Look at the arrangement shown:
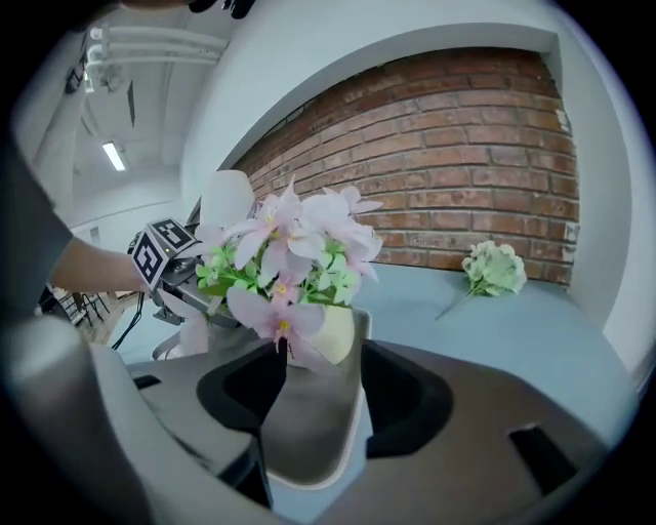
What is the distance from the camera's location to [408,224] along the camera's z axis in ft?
1.364

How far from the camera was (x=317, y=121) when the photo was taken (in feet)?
1.559

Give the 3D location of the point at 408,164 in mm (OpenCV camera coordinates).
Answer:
(229, -272, 362)

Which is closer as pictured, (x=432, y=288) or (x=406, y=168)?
(x=432, y=288)

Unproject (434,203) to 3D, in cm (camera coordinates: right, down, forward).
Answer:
(29.0, -15.7, 35.4)

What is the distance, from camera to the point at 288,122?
0.552 m

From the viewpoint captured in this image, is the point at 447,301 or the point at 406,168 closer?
the point at 447,301

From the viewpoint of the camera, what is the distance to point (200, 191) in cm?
137.2

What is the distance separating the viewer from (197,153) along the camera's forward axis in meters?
1.239

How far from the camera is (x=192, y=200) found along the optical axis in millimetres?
1898

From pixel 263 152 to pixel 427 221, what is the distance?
861 mm

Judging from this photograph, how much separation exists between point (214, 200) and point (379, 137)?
1.688 feet

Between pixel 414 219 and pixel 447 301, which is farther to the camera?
pixel 414 219

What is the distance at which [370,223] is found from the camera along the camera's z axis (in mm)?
490

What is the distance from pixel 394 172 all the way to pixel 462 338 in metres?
0.435

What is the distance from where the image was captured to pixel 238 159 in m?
0.825

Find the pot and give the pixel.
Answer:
[330, 332]

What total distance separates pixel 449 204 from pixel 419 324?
32.2cm
